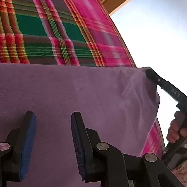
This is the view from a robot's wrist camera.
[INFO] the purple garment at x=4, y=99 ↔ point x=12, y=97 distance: 0.8cm
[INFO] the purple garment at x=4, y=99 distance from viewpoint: 11.0cm
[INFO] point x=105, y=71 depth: 23.8cm
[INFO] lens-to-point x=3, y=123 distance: 10.4cm
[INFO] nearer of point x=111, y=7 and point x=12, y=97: Point x=12, y=97
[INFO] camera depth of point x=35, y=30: 16.6cm
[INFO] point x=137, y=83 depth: 31.0cm
